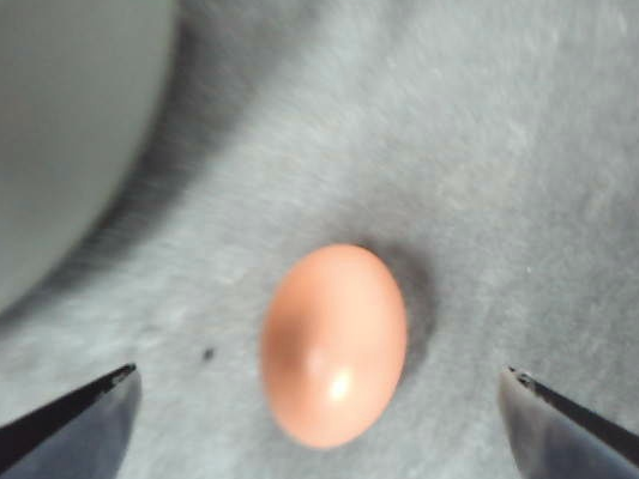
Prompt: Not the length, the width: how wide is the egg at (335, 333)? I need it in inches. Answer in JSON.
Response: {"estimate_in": 1.6}

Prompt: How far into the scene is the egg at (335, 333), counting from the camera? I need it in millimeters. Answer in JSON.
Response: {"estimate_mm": 145}

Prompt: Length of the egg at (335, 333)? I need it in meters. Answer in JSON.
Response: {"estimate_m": 0.058}

